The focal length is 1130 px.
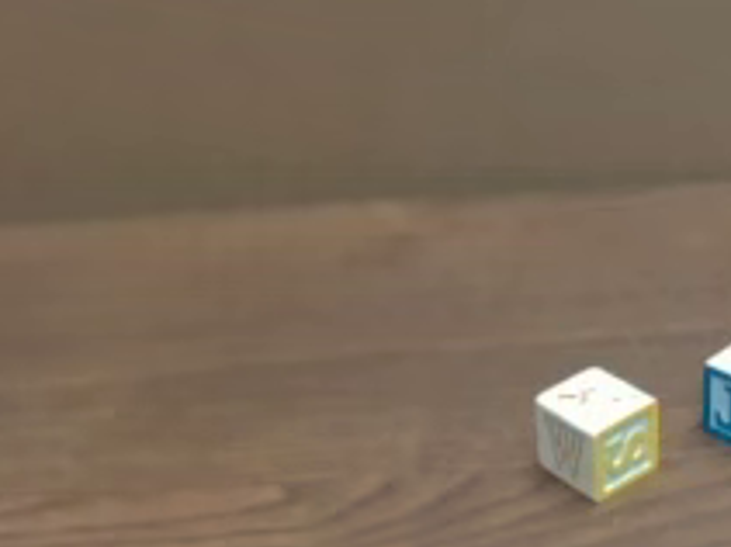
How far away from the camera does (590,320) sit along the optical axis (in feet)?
1.585

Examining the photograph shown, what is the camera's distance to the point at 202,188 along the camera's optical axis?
0.674 meters

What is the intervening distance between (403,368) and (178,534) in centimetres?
12.0

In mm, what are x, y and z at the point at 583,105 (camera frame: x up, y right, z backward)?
(91, 120, -607)

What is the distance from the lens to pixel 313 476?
16.16 inches

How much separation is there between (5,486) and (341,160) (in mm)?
283

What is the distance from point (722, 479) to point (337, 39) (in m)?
0.339

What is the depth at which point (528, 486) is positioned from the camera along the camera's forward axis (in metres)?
0.387

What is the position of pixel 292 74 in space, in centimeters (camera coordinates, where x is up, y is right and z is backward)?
(10.7, -3.6, -63.1)

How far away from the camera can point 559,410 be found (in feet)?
1.227

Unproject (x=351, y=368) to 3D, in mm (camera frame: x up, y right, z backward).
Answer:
(-40, -4, -474)

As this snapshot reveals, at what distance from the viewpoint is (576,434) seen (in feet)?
1.203

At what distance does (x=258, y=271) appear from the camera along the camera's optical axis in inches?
22.35

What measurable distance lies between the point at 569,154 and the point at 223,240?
192mm

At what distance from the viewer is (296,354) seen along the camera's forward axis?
489mm

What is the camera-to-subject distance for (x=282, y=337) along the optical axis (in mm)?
507
